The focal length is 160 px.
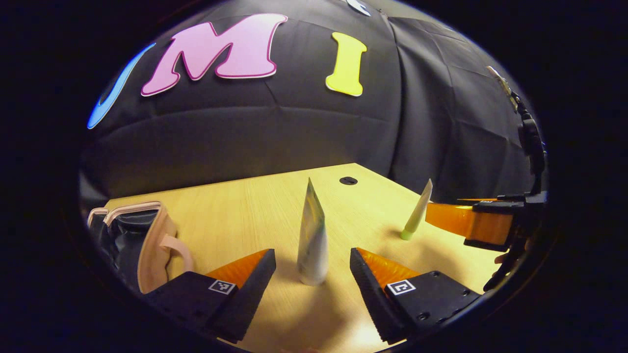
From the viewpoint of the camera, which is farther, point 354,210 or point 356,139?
point 356,139

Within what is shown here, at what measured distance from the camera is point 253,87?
0.307m

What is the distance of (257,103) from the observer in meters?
0.337

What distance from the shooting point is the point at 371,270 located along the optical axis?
0.092 metres

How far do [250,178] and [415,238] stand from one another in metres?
0.459

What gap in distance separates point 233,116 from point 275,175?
240 millimetres

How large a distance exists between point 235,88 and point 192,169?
26.5 centimetres

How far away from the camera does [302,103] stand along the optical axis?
15.70 inches

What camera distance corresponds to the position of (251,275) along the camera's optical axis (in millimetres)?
82

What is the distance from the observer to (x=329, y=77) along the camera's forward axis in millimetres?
391

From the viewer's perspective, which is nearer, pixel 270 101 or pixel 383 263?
pixel 383 263

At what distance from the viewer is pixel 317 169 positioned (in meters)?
0.544

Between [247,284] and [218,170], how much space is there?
39.6cm

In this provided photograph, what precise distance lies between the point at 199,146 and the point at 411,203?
588 mm

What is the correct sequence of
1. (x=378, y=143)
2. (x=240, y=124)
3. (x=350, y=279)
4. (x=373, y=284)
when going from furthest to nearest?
1. (x=378, y=143)
2. (x=240, y=124)
3. (x=350, y=279)
4. (x=373, y=284)

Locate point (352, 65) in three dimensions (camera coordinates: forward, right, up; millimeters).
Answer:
(402, 121, 447)

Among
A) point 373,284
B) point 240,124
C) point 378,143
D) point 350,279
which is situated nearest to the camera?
point 373,284

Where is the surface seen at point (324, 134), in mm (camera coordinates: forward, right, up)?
(489, 22, 164)

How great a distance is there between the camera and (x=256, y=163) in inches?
16.76

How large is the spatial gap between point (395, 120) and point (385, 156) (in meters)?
0.212

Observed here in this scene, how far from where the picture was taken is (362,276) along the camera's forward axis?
9.3 cm

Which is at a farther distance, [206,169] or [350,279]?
[206,169]

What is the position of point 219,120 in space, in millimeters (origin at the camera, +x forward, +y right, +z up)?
(310, -241, 164)
